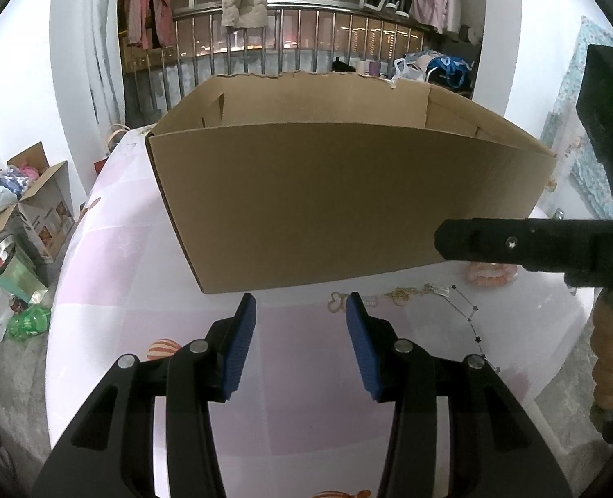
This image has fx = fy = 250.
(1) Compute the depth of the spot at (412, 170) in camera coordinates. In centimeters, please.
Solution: about 11.5 cm
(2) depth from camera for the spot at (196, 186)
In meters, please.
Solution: about 0.103 m
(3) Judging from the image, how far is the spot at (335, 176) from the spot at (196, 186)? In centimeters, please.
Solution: about 6.3 cm
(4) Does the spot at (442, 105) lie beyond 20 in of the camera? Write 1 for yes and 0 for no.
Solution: 0
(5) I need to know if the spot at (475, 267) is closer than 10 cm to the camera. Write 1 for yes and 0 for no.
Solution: 0
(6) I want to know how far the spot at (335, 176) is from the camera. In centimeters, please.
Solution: about 11.1 cm
